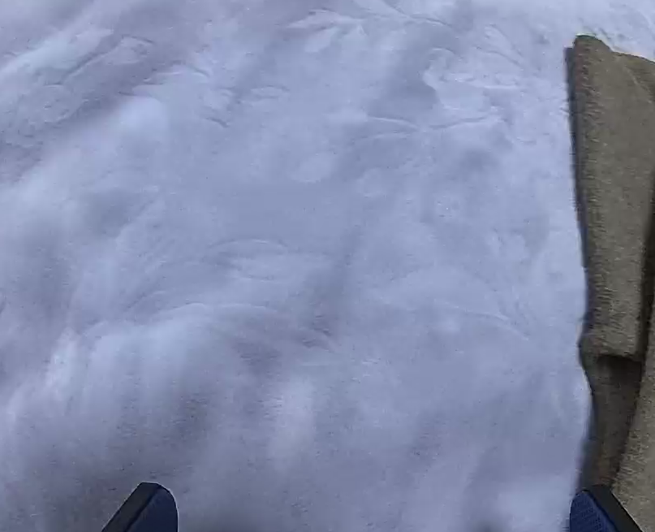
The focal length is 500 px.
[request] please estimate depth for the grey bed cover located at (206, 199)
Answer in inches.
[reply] 6.2
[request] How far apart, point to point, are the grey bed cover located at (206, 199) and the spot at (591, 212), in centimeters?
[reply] 14.3
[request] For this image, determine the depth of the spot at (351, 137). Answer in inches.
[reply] 6.8
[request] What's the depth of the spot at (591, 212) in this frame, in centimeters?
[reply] 17.8
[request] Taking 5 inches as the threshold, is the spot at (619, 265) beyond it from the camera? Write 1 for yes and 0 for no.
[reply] 1
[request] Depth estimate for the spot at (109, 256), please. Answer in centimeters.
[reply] 14.6
